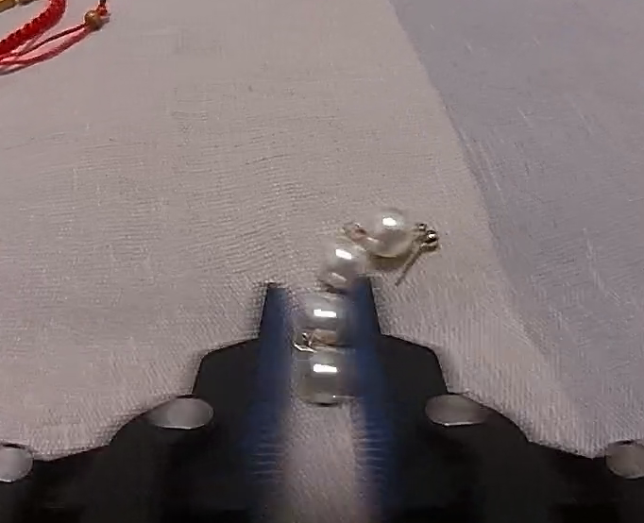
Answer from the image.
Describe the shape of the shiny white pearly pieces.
Round, like small balls
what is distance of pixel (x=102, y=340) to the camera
Approx. 11.2 cm
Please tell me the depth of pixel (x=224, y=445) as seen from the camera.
Approx. 8.0 cm
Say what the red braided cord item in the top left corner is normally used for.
It looks like a cord bracelet, which is normally worn around the wrist as jewelry.
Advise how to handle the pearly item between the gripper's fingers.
Grip it gently so that the pearly surfaces aren't scratched and the thin metal parts don't bend.
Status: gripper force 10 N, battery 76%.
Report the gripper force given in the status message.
The gripper force is 10 N.
